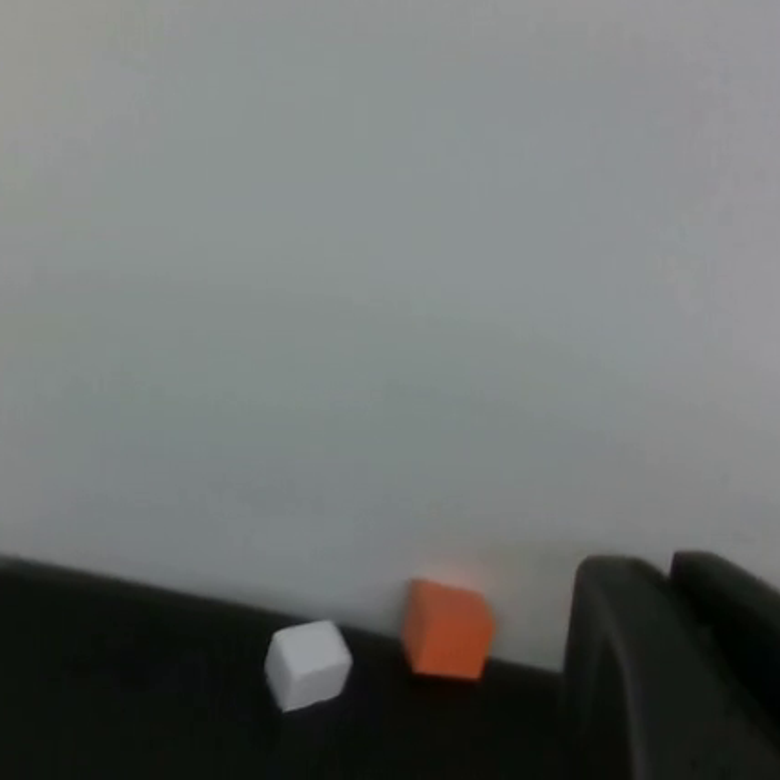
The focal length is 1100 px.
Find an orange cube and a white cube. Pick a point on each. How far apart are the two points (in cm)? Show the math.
Orange cube: at (447, 629), depth ≈ 60.0 cm
White cube: at (308, 664), depth ≈ 57.2 cm
Gap across the image ≈ 7.8 cm
Depth gap = 60.0 − 57.2 = 2.8 cm
Total distance = √(gap across the image² + depth gap²) = √(7.8² + 2.8²) = 8.3 cm
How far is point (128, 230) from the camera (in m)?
0.506
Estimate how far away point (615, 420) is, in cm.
52.2
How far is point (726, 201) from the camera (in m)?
0.446
